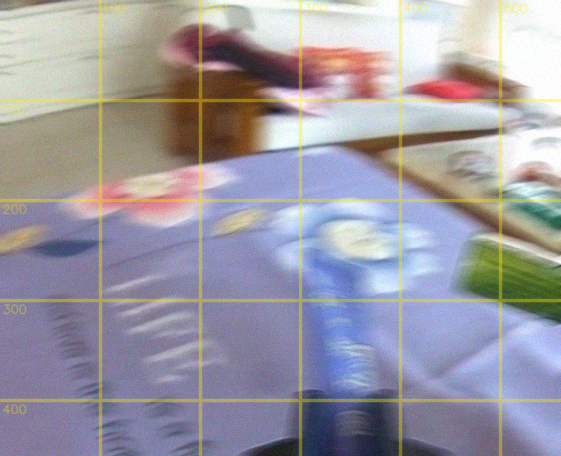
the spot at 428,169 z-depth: 1.51 metres.
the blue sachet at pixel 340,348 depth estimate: 0.12 metres.
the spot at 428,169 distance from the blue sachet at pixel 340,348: 1.47 metres.
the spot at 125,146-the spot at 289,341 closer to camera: The spot at 289,341.
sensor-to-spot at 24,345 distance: 0.27 metres.
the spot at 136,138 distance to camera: 2.86 metres.
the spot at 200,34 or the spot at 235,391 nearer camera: The spot at 235,391.
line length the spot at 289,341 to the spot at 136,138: 2.78 metres.
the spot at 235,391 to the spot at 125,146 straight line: 2.72 metres.
